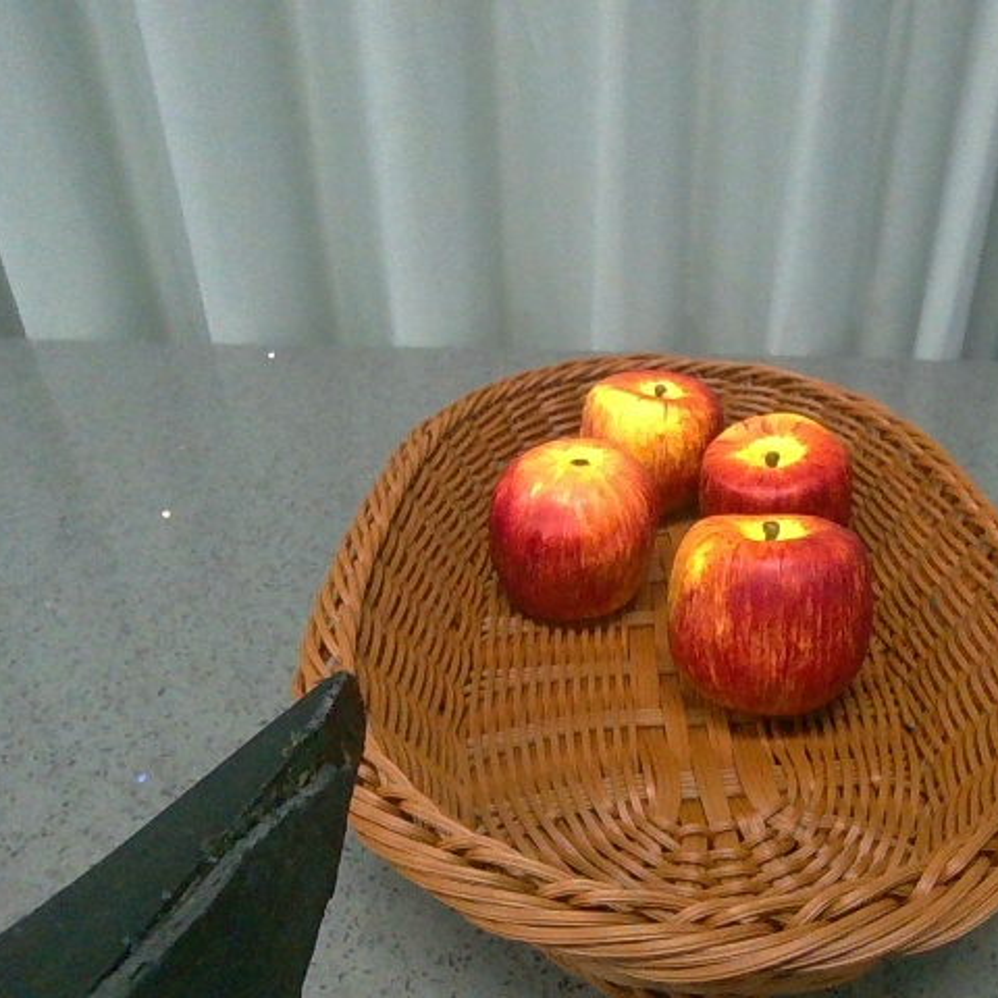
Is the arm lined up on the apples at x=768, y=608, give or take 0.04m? no
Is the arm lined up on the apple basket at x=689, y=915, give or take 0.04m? no
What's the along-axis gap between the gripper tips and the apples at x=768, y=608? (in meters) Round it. Around 0.13m forward.
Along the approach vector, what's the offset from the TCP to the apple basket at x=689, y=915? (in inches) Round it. About 1in.
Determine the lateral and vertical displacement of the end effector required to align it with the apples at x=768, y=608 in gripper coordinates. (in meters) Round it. It's 0.04m right and 0.09m down.
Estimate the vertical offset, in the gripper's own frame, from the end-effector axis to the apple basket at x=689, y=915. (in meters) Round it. Move 0.08m down.
